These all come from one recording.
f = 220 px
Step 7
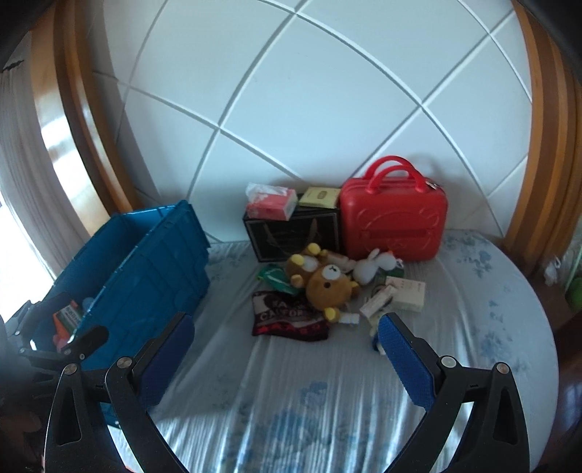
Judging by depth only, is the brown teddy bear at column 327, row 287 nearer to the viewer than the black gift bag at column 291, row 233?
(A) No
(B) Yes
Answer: (B)
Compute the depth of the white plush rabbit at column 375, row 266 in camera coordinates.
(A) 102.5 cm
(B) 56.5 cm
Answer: (B)
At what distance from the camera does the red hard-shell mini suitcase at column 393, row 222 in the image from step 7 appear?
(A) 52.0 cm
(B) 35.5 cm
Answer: (A)
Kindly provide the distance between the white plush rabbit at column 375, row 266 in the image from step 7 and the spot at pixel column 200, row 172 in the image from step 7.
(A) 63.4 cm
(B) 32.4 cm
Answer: (A)
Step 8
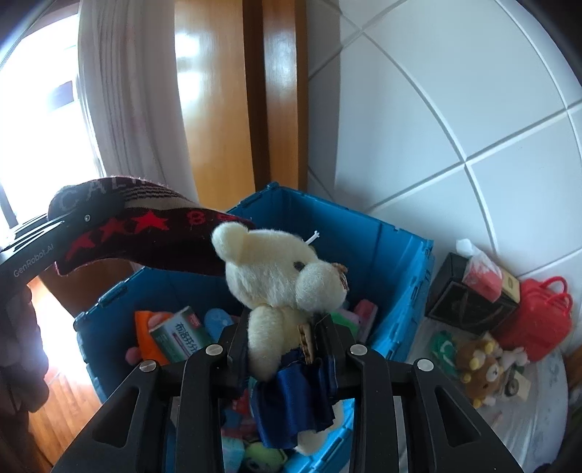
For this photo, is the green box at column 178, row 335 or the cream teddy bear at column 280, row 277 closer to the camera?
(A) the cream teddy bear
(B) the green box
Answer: (A)
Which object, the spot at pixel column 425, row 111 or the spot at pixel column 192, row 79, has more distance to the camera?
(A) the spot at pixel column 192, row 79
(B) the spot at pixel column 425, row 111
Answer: (A)
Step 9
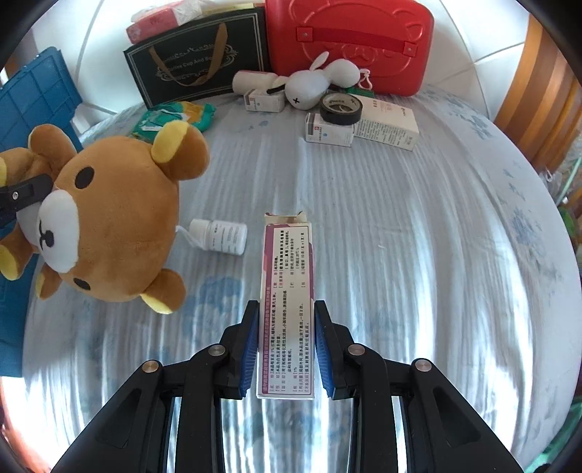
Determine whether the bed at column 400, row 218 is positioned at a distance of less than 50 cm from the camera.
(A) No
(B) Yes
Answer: (B)
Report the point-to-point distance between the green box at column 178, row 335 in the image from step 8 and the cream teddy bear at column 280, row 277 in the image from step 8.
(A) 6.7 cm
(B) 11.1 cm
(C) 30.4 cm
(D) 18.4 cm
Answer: (C)
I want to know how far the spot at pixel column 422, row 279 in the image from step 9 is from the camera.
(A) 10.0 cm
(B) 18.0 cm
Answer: (B)
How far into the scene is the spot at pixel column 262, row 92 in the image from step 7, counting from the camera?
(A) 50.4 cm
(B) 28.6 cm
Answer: (A)
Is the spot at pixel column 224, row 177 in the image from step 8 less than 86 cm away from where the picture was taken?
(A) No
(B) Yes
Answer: (B)
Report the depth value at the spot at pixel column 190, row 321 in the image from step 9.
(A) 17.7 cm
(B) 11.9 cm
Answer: (A)
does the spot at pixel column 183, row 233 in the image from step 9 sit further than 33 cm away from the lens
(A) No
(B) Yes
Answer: (A)
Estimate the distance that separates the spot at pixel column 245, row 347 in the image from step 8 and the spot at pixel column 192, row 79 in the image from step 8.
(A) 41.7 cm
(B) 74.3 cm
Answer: (B)
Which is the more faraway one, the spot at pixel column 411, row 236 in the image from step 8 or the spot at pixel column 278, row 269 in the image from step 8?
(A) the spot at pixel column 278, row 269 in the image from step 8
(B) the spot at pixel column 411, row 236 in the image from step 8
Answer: (B)
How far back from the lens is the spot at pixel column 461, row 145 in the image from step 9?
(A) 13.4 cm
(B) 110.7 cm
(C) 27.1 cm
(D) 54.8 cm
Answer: (C)
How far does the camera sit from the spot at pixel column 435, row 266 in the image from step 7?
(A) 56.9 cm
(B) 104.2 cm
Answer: (A)
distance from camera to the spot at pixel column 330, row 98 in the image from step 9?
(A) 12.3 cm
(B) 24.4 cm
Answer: (B)
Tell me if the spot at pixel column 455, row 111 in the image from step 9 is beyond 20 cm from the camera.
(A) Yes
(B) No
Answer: (A)
